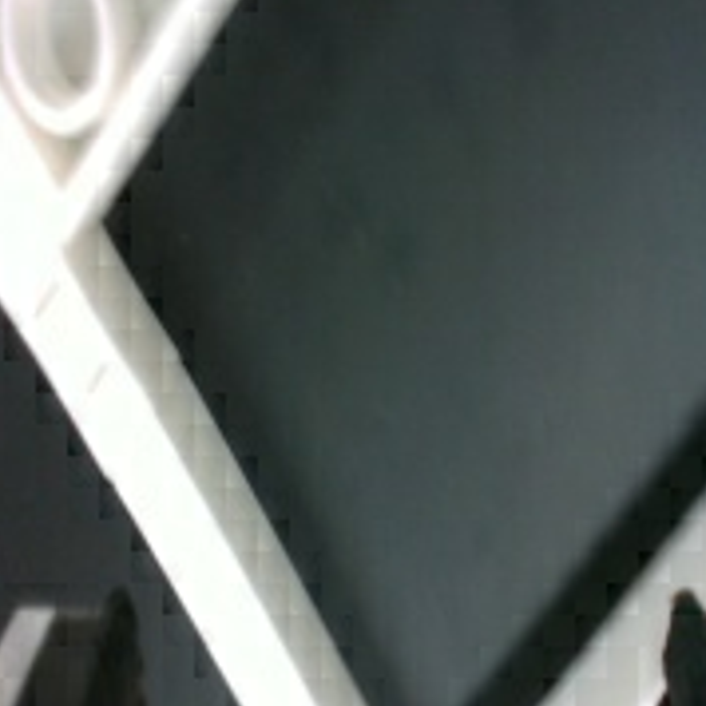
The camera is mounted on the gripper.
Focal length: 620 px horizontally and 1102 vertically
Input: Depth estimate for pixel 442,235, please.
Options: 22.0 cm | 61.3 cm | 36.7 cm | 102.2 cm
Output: 22.0 cm
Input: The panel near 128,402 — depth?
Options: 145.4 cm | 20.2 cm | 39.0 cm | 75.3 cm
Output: 20.2 cm
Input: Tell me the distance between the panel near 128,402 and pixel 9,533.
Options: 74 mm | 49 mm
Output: 74 mm
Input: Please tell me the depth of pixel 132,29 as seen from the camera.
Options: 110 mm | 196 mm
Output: 196 mm
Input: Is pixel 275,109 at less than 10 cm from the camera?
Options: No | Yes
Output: No
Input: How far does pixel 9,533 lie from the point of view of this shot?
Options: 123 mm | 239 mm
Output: 239 mm
